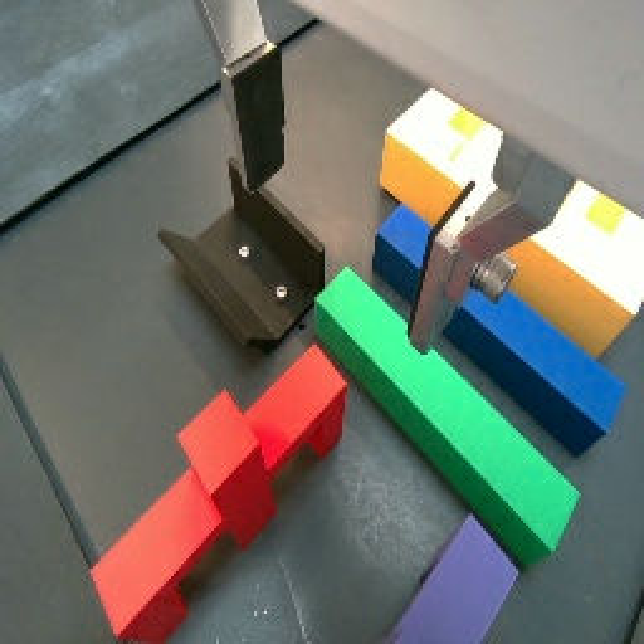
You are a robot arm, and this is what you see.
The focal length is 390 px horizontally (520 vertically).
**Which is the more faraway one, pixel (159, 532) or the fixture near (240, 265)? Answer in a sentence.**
The fixture near (240, 265) sits farther back.

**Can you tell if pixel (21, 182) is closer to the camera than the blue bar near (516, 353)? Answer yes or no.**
no

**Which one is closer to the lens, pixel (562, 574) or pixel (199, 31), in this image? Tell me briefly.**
Pixel (562, 574).

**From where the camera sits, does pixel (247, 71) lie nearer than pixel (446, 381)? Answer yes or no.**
yes

